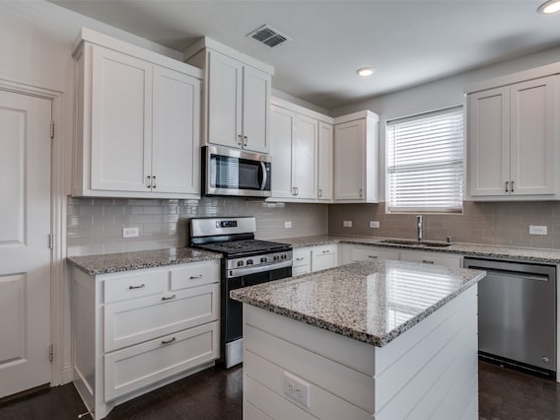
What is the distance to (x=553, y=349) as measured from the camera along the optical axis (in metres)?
2.40

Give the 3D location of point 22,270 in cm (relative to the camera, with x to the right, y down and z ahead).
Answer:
(-176, 41, 218)

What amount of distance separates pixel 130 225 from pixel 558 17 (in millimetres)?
3712

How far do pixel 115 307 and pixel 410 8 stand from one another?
289cm

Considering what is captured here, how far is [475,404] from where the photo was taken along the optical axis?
1796 millimetres

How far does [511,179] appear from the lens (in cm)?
283

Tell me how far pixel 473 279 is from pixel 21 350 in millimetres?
2884

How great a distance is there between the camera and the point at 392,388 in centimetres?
100

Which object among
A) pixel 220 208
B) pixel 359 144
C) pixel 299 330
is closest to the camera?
pixel 299 330

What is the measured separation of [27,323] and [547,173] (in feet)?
13.6

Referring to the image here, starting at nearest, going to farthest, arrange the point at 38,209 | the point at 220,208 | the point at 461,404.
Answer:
the point at 461,404, the point at 38,209, the point at 220,208

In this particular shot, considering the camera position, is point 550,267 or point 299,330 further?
point 550,267

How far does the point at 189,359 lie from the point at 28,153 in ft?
6.10

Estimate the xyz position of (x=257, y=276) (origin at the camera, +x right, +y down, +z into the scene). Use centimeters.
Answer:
(-19, 58, 278)

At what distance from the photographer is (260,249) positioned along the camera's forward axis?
9.24 feet

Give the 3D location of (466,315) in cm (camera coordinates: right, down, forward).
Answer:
(96, 54, 164)

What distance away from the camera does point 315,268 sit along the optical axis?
3.61m

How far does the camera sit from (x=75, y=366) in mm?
2349

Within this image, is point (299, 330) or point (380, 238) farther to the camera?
point (380, 238)

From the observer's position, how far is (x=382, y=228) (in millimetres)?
4114

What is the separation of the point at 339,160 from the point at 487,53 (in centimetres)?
184

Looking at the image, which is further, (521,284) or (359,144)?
(359,144)

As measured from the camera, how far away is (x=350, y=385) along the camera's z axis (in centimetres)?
97
